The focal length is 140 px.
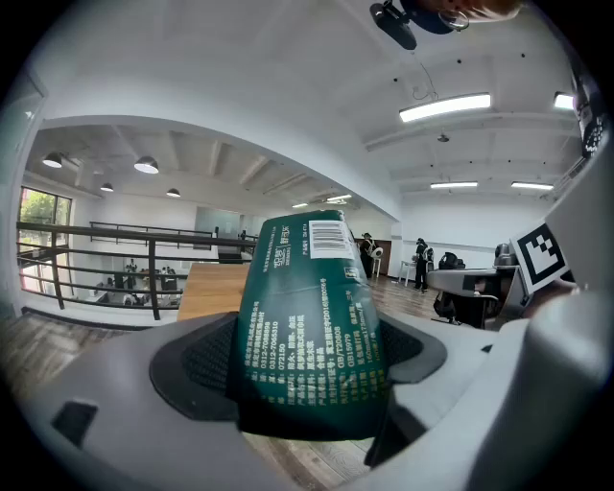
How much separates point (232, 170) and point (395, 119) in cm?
568.4

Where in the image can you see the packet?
(309, 326)

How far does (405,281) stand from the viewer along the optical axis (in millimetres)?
4177

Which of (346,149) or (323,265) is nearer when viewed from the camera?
(323,265)

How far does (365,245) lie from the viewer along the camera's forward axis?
4.808 m

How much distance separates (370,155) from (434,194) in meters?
2.810

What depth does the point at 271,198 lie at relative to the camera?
717.3 centimetres

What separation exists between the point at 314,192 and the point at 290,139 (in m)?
4.797

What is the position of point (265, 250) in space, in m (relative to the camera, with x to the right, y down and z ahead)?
(-0.031, 0.006, 0.105)

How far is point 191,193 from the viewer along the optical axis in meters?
4.939

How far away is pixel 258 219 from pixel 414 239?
21.806 ft

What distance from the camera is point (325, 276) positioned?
8.8 cm

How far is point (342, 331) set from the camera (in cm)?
6.7

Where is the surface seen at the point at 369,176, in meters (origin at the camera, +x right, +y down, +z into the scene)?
(1.495, -1.567, 3.110)

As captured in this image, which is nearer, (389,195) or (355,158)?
(355,158)

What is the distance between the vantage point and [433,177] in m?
3.179

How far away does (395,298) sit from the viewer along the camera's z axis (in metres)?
2.897

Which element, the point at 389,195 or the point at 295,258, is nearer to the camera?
the point at 295,258
